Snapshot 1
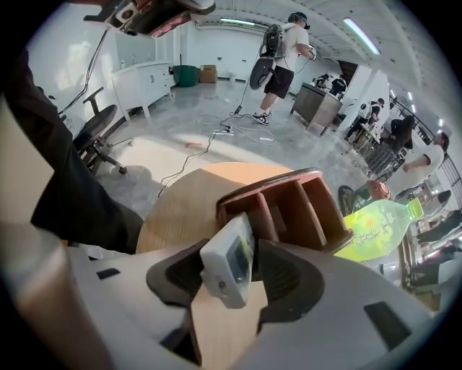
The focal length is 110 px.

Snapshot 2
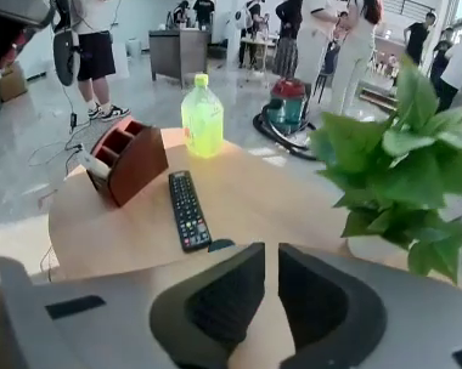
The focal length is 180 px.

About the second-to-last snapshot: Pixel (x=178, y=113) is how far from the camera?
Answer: 1.35 meters
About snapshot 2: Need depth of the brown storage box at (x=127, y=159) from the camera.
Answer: 0.35 meters
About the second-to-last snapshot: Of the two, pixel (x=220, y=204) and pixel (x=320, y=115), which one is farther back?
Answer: pixel (x=320, y=115)
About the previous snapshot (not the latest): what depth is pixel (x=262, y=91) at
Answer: 2.28 meters
